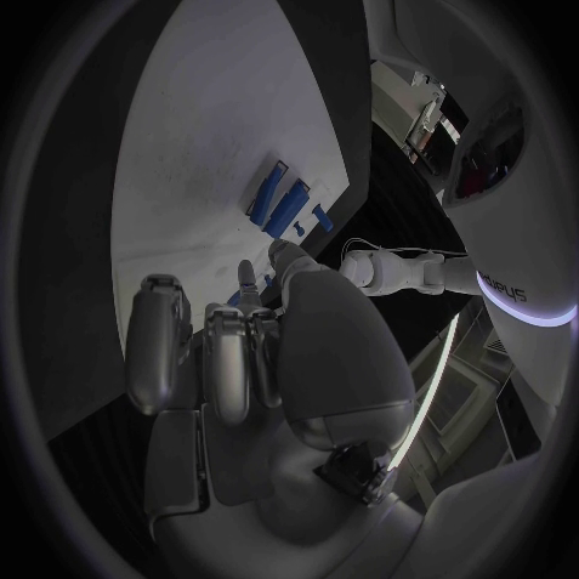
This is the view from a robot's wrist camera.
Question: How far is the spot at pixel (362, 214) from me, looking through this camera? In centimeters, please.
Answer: 133.5 cm

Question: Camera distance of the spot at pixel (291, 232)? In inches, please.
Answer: 11.9 in

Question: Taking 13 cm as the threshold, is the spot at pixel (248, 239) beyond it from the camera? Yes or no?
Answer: yes

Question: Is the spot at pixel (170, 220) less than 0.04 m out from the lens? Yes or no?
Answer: no

